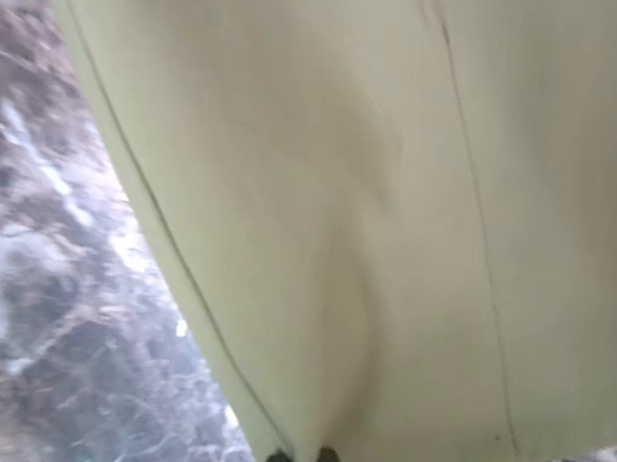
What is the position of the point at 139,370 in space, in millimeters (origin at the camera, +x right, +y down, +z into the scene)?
(-59, 46, 145)

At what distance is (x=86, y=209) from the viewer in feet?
0.460

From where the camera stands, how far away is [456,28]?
11.5 cm

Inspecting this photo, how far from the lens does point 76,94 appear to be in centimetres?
13.6

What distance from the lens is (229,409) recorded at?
0.471 feet

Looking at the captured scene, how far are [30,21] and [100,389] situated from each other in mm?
118

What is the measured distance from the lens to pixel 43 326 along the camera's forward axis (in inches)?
5.74

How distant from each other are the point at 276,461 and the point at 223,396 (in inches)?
2.39

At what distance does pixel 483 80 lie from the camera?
118 mm

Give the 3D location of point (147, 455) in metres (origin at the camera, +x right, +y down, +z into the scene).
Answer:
(-0.058, 0.076, 0.148)

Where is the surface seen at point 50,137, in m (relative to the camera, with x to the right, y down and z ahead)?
(-0.086, -0.029, 0.138)

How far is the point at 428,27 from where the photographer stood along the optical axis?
0.381 ft

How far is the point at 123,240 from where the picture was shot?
0.140 metres

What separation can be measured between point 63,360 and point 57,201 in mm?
53

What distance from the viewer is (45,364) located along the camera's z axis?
0.484 feet

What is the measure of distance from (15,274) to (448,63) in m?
0.155

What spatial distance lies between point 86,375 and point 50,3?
0.385 feet
